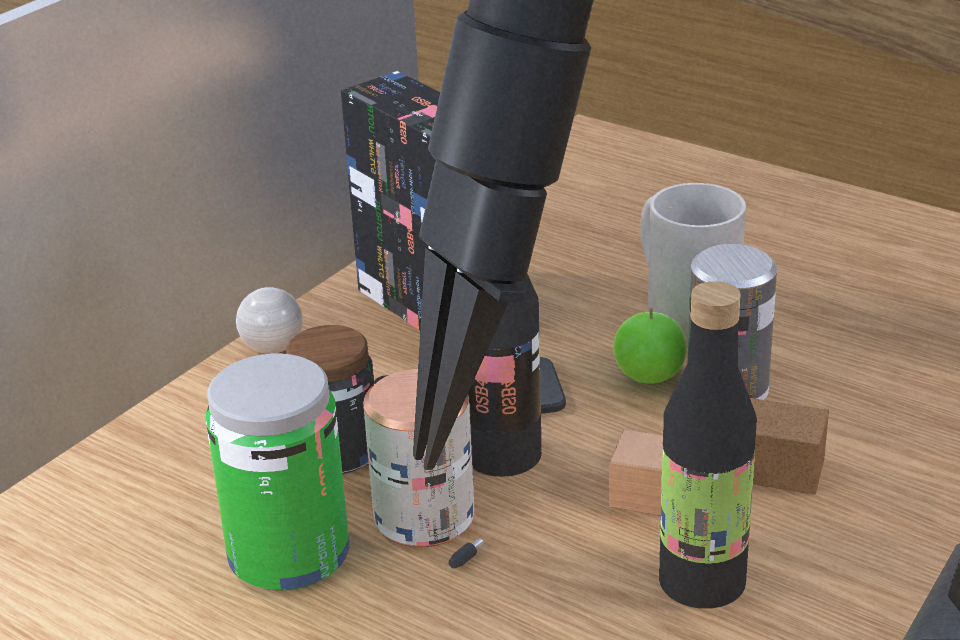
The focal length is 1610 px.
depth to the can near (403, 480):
112.3 cm
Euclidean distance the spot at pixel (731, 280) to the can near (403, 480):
29.9 cm
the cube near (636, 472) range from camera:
116.4 cm
